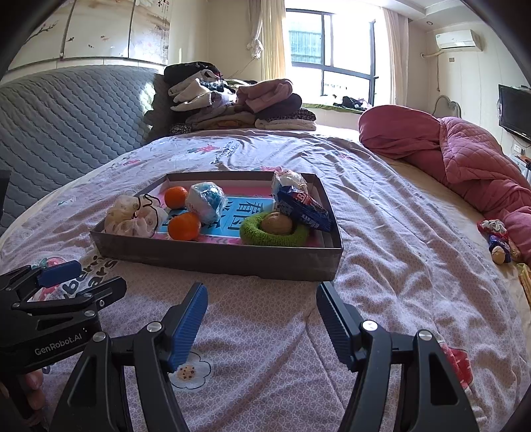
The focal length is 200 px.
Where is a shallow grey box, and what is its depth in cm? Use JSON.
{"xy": [264, 261], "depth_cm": 17.8}
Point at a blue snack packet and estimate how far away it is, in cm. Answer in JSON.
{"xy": [295, 203], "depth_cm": 20.8}
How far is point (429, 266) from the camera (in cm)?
18.2
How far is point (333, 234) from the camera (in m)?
0.205
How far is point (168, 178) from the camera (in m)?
0.384
